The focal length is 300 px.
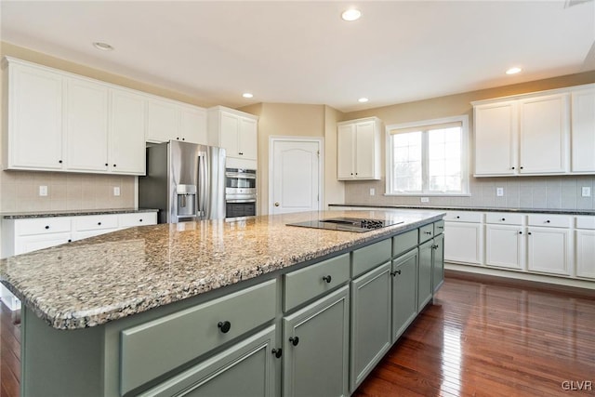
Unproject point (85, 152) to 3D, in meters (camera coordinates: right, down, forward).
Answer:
(-2.36, -0.51, 3.28)

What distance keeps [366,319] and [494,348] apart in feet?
4.10

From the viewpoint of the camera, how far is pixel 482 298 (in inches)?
123

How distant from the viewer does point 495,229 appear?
3836 mm

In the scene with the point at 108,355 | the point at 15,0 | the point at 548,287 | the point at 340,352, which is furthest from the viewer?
the point at 548,287

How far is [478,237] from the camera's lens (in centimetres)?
396

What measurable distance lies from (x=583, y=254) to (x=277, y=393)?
400cm

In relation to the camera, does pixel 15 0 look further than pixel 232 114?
No

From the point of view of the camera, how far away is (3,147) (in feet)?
9.60

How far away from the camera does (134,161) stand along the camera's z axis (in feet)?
12.1

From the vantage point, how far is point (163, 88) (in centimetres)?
429

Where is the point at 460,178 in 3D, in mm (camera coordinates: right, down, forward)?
(2503, -300, 4539)

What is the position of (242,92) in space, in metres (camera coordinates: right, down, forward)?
(-0.84, -1.61, 4.48)

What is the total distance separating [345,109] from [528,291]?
12.4 feet

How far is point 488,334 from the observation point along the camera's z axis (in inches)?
92.3

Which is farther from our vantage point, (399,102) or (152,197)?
(399,102)

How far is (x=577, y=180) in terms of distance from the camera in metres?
3.71

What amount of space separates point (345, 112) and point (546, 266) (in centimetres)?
381

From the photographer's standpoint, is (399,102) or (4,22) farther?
(399,102)

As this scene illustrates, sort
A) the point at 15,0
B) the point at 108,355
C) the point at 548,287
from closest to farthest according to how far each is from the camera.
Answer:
the point at 108,355, the point at 15,0, the point at 548,287

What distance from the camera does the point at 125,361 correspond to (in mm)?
609

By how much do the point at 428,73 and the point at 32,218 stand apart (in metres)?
4.55

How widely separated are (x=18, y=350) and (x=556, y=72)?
6046 mm
